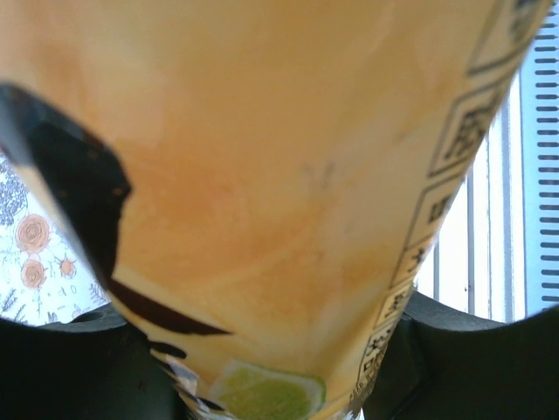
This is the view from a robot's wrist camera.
true distance point (228, 362) to point (80, 30) (centimetres):
5.7
point (396, 229) camera range (centimetres):
5.1
point (228, 362) depth (from camera) (centimetres):
6.4
lens-to-point (248, 141) distance (centimetres):
4.3
camera-to-point (355, 407) distance (centimetres):
8.7
d(point (396, 229), point (439, 22)) (centimetres):
2.7
